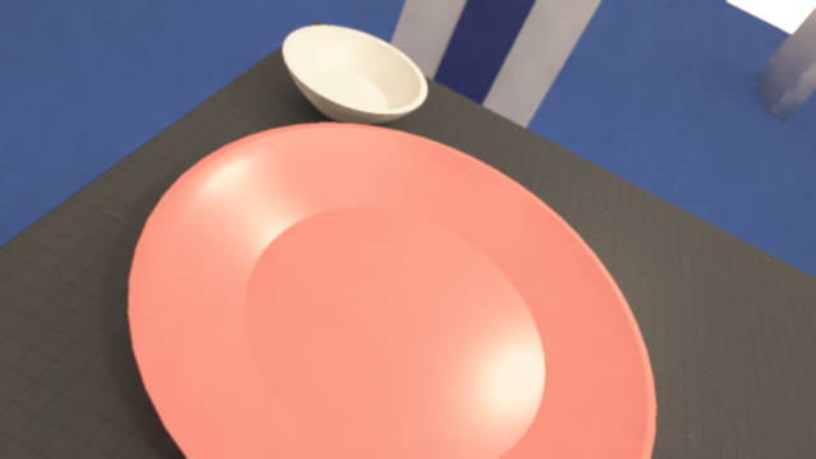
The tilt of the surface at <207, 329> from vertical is 64 degrees.
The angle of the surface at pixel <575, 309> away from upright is 63 degrees.
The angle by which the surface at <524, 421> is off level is 1 degree.
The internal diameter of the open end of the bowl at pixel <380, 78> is 94 millimeters.
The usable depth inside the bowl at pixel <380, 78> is 23 millimeters.
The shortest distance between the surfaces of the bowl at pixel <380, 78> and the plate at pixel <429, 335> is 11 millimeters.
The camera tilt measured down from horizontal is 41 degrees.
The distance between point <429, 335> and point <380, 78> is 221 millimeters.
